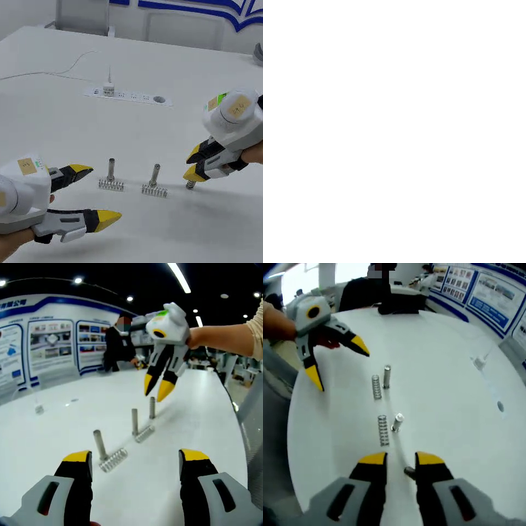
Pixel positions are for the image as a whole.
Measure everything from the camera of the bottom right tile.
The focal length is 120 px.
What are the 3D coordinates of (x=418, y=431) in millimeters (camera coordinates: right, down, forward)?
(44, 68, 201)

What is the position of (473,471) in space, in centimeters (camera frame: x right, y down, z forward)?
(16.2, 16.0, 15.9)

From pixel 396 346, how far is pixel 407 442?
10.49 inches

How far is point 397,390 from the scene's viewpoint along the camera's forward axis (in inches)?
9.55

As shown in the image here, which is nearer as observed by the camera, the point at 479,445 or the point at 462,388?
the point at 479,445

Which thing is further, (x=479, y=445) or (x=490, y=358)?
(x=490, y=358)

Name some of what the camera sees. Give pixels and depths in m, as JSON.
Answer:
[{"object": "pin", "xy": [409, 471], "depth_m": 0.141}]

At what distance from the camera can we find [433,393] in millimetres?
249

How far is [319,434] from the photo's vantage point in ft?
0.57

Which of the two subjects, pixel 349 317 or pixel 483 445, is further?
pixel 349 317

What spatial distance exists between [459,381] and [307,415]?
0.38 meters

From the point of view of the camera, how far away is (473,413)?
9.19 inches

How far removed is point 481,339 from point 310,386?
911mm

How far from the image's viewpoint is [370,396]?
0.23 meters

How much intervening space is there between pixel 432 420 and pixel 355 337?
0.718ft

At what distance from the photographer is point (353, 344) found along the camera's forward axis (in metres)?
0.19

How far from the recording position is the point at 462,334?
0.48m

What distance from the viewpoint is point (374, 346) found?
1.032 ft
